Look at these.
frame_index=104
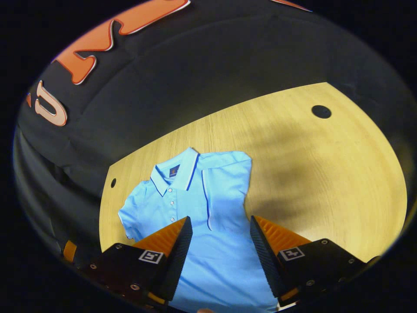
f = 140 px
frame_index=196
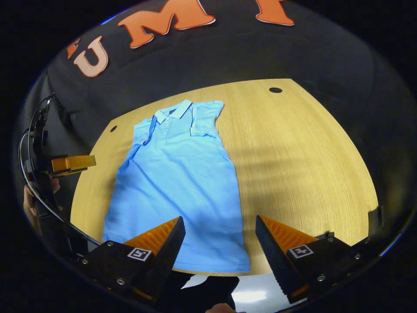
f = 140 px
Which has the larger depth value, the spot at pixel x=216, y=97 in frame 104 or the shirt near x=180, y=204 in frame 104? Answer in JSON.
{"estimate": "spot at pixel x=216, y=97 in frame 104"}
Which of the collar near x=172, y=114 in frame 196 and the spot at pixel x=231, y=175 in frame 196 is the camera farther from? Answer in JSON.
{"estimate": "collar near x=172, y=114 in frame 196"}
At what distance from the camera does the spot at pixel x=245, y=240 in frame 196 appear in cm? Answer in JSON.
{"estimate_cm": 19.5}
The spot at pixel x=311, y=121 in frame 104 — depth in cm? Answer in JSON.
{"estimate_cm": 24.7}
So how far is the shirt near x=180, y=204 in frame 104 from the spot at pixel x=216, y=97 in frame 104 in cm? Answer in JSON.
{"estimate_cm": 32.9}
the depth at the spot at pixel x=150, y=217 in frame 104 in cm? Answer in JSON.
{"estimate_cm": 32.2}
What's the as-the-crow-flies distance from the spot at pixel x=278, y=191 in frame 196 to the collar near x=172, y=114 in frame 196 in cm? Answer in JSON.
{"estimate_cm": 45.6}
